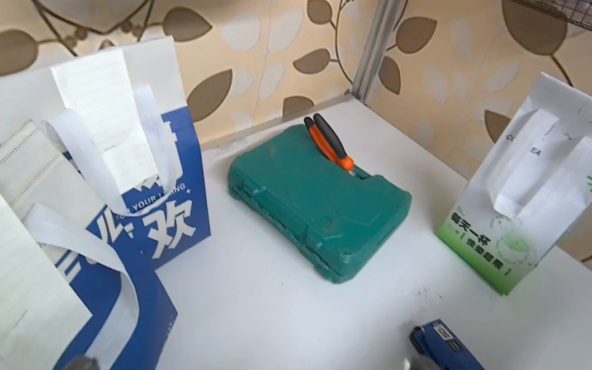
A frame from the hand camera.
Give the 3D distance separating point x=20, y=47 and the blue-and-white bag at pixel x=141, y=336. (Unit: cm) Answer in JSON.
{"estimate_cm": 35.5}
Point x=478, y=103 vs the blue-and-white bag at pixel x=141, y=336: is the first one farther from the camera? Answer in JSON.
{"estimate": true}
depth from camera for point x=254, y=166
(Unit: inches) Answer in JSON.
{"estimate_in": 22.9}
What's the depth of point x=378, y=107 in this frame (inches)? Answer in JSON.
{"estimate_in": 37.7}
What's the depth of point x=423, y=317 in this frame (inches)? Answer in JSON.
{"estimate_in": 20.9}
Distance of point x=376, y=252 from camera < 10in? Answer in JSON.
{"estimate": false}
